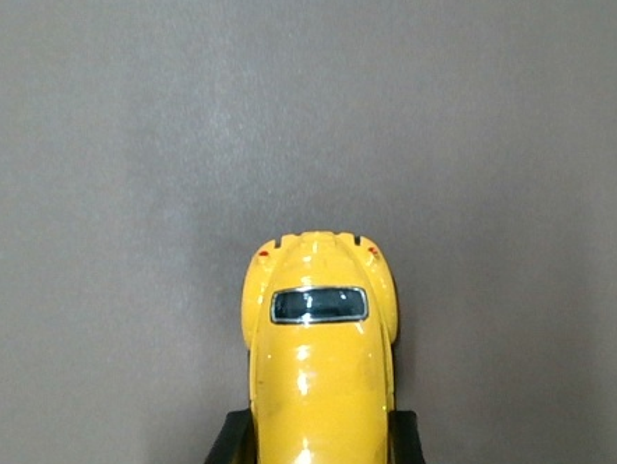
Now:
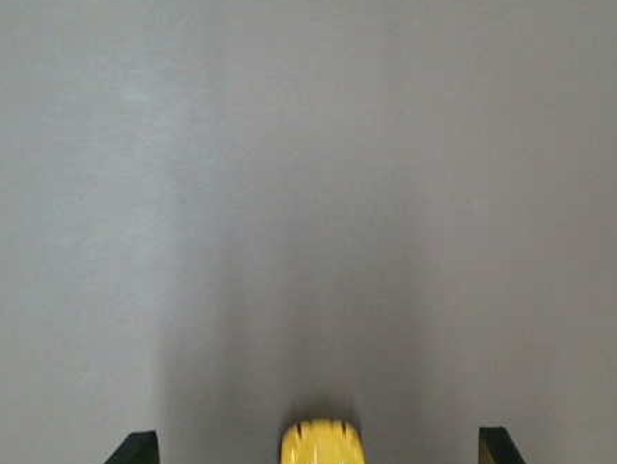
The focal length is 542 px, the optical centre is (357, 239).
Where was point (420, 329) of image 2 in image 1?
[515, 271]
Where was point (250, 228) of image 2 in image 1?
[213, 96]
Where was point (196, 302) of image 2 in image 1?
[124, 220]
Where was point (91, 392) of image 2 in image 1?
out of view
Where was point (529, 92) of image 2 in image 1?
out of view
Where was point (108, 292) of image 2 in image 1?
out of view
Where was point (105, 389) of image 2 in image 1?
out of view
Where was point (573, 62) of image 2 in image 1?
out of view
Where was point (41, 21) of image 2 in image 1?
out of view
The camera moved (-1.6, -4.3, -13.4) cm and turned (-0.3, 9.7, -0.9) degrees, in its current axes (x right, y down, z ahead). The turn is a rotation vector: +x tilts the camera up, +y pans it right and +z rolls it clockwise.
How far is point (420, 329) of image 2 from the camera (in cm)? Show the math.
Same point in image 1: (515, 271)
Lens distortion: small
Without the rotation = (515, 271) rotated by (0.3, -9.7, 0.9) degrees = (419, 269)
Shift in y = 269 - 329 = -60 px
Pixels from centre = 269 - 239 = 30 px
Depth = (focal length * move down - pixels from centre * move ahead) / shift = (542 * (-4.3) - 30 * (-13.4)) / (-60) = (-2330.6 - (-402)) / (-60) = -1928.6 / (-60) = 32.1 cm
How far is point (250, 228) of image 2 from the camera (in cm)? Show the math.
Same point in image 1: (213, 96)
Lens distortion: small
Without the rotation = (213, 96) rotated by (0.3, -9.7, 0.9) degrees = (111, 81)
Shift in y = 81 - 228 = -147 px
Pixels from centre = 81 - 239 = -158 px
Depth = (focal length * move down - pixels from centre * move ahead) / shift = (542 * (-4.3) - (-158) * (-13.4)) / (-147) = (-2330.6 - 2117.2) / (-147) = -4447.8 / (-147) = 30.3 cm
